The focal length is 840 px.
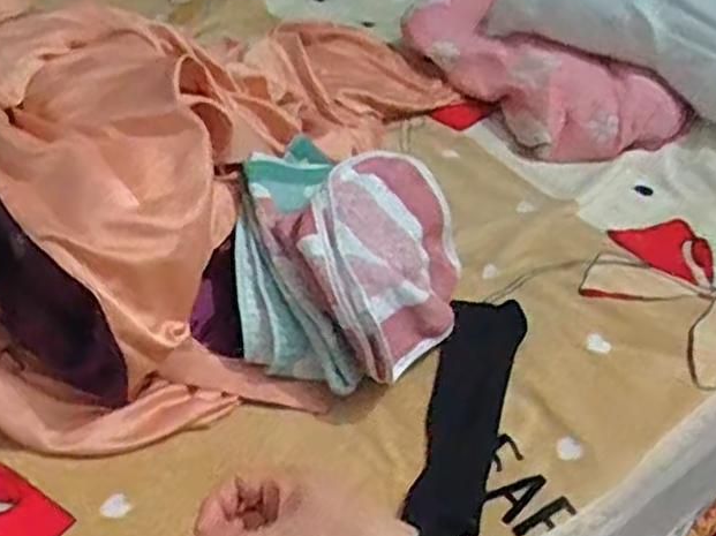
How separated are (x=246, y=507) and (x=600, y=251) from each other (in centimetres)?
59.8

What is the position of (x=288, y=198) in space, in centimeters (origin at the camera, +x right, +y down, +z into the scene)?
(-6.6, -6.6, 80.5)

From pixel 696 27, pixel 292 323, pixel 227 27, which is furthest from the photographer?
pixel 227 27

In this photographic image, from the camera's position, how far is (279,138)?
85.8 cm

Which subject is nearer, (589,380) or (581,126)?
(589,380)

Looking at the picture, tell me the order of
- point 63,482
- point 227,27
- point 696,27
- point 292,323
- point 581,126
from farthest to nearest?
point 227,27 → point 581,126 → point 696,27 → point 292,323 → point 63,482

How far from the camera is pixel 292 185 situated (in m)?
0.821

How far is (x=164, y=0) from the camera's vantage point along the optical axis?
56.49 inches

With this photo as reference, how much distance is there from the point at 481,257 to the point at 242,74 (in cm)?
35.7

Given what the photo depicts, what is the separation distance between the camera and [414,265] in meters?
0.805

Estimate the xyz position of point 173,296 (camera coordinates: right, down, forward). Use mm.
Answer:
(-159, 25, 722)

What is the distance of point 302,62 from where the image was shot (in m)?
1.044

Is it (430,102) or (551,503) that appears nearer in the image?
(551,503)

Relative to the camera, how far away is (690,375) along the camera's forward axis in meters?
0.812

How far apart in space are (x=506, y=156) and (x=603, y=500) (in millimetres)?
477

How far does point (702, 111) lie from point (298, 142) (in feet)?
1.738

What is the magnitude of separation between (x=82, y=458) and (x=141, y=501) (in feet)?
0.223

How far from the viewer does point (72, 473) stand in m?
0.700

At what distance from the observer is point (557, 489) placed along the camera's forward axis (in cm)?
72.8

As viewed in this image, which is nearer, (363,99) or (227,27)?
(363,99)

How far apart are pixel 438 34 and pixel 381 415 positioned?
616 mm

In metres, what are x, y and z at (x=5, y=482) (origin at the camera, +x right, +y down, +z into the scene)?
(-0.290, 0.176, 0.688)

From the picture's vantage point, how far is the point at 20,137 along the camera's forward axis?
72.4 centimetres
